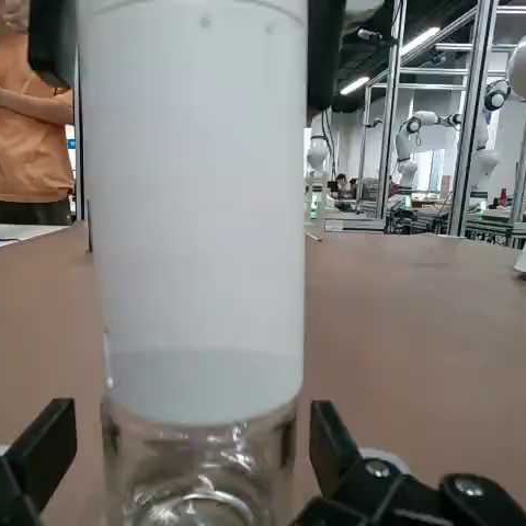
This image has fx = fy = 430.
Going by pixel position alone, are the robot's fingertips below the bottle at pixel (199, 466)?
no

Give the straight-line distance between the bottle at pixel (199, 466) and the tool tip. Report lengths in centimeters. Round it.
4 cm

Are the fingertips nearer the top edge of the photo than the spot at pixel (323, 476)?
yes

